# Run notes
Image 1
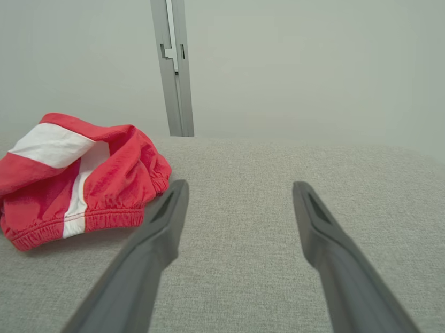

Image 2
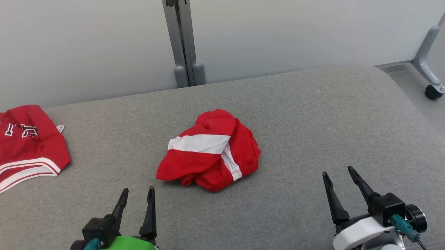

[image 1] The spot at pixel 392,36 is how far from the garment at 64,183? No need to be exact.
79 cm.
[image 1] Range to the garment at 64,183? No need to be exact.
26 cm.
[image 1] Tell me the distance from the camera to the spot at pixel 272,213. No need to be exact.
29 cm.
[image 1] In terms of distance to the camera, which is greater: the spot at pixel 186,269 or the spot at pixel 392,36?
The spot at pixel 392,36.
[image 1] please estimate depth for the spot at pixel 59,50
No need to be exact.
73 cm.
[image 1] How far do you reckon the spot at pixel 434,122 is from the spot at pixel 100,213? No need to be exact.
91 cm.
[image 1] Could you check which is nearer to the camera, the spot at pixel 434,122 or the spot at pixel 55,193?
The spot at pixel 55,193.
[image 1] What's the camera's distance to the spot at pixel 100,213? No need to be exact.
24 cm.
